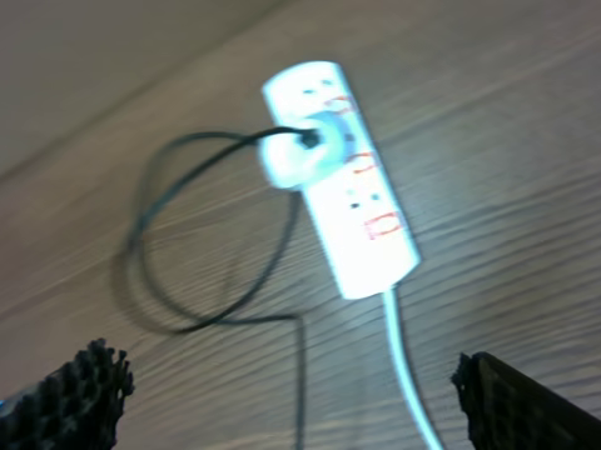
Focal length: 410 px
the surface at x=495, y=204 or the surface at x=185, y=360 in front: the surface at x=495, y=204
